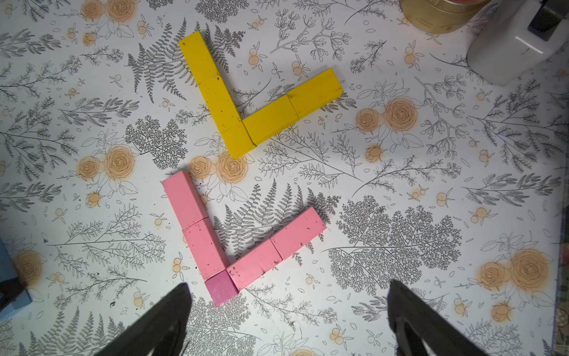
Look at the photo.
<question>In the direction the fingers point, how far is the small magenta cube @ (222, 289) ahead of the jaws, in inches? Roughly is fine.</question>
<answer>4 inches</answer>
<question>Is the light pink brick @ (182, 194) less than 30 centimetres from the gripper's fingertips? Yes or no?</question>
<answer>yes</answer>
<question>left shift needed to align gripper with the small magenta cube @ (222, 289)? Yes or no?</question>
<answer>yes</answer>
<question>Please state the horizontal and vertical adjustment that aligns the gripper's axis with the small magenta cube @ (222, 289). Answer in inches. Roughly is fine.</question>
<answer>left: 3 inches, down: 5 inches</answer>
